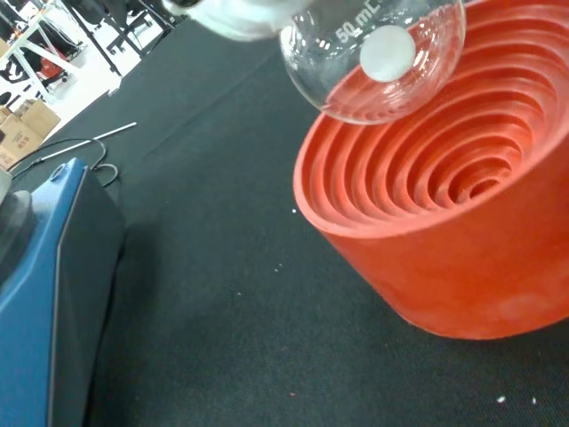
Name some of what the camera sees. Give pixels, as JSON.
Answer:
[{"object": "white stir bar", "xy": [388, 51]}]

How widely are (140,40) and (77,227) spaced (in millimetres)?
4080

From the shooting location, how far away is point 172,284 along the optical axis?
0.285m

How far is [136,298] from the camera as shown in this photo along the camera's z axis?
300 mm

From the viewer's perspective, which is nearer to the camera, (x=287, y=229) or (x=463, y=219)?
(x=463, y=219)

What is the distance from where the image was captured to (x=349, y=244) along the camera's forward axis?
14.3 cm

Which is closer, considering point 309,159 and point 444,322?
point 444,322

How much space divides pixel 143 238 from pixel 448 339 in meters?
0.233

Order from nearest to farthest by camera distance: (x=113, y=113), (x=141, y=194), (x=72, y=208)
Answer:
(x=72, y=208)
(x=141, y=194)
(x=113, y=113)

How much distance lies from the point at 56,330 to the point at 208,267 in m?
0.074

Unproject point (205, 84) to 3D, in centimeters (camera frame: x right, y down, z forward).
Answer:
(-7.2, -11.5, 48.1)

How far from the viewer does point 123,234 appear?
0.368 metres

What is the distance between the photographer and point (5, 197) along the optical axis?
286mm

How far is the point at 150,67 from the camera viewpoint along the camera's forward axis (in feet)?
2.218

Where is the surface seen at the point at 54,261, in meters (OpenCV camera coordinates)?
(-0.116, 0.024, 0.273)

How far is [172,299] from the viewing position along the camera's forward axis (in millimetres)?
276

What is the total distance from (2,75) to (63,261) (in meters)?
5.421

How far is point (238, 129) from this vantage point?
36.8cm
